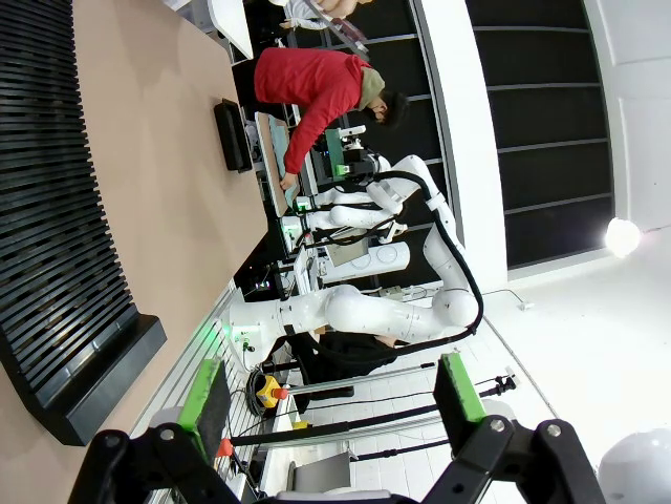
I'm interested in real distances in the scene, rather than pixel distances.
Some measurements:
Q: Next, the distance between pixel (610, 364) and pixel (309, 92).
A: 3.65 meters
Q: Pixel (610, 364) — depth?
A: 2.98 meters
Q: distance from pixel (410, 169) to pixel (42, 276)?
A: 0.96 meters
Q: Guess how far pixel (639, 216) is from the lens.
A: 4.24 meters
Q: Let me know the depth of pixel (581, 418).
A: 2.57 meters
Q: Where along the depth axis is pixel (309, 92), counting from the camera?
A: 1.98 meters
